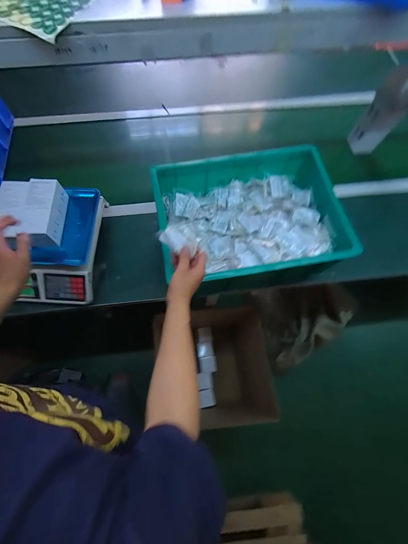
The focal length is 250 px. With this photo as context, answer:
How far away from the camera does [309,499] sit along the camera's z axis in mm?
1290

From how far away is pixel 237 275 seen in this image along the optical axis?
59.2 centimetres

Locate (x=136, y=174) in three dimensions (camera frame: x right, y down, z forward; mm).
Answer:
(-329, -467, 1181)

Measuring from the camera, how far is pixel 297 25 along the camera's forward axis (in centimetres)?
47.6

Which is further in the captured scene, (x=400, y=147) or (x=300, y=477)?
(x=300, y=477)

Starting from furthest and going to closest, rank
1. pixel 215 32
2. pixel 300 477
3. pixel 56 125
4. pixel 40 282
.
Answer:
pixel 300 477 > pixel 56 125 > pixel 40 282 > pixel 215 32

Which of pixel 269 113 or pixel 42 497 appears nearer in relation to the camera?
pixel 42 497

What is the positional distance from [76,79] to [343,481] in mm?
2418

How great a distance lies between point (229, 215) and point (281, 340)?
2.434ft

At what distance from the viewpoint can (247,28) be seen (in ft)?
1.52

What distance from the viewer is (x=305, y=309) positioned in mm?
1287

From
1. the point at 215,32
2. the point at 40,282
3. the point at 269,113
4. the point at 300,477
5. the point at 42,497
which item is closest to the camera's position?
the point at 42,497

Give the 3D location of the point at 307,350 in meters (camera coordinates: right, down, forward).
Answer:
(0.484, 0.372, 1.189)

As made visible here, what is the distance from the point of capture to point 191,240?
20.30 inches

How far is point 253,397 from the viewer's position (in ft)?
3.84

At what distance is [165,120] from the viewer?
1.07 m

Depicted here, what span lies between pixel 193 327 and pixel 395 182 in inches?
39.29

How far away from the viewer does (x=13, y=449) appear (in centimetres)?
17.7

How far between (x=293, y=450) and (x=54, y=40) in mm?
2003

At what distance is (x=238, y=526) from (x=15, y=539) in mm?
1327

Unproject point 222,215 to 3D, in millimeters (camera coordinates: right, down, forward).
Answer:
(53, -174, 776)

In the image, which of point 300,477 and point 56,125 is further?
point 300,477

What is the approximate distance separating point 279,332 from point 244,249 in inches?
28.20
